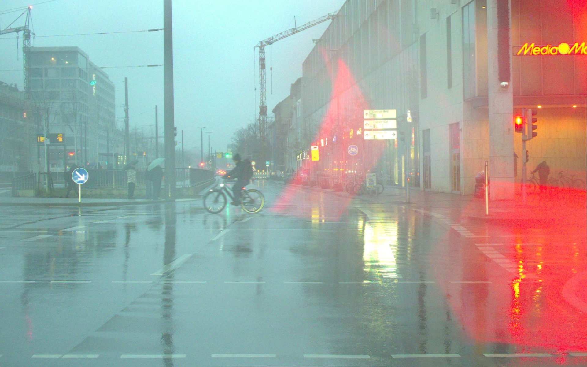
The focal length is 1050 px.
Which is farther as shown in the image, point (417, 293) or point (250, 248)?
point (417, 293)

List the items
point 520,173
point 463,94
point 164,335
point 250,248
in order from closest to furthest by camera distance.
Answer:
point 164,335, point 250,248, point 520,173, point 463,94

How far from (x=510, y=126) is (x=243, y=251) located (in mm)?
18091

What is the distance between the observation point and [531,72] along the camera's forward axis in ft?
159

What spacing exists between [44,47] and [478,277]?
78.5ft

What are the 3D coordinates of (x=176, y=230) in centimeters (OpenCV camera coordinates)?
(-498, 219, 4536)

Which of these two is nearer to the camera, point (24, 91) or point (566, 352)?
point (566, 352)

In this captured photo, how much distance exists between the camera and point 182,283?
1301 centimetres

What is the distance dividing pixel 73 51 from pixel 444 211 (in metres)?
24.7

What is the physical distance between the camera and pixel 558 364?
812 cm

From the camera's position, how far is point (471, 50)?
50.9 m

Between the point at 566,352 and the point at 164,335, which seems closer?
the point at 566,352

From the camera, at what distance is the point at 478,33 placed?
49.5m

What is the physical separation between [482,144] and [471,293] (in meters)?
7.24

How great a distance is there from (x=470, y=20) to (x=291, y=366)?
44895 mm

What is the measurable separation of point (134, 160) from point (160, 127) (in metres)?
1.60

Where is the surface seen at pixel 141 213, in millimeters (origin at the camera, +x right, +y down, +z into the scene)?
(-5674, 1260, 39679)

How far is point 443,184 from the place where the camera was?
58.3 meters

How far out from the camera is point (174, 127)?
45418 millimetres

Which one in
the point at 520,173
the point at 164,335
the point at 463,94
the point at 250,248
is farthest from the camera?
the point at 463,94

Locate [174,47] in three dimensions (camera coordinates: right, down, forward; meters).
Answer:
(-5.11, -5.73, 45.57)

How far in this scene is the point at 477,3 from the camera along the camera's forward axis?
4955 cm

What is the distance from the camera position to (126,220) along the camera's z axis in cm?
3953
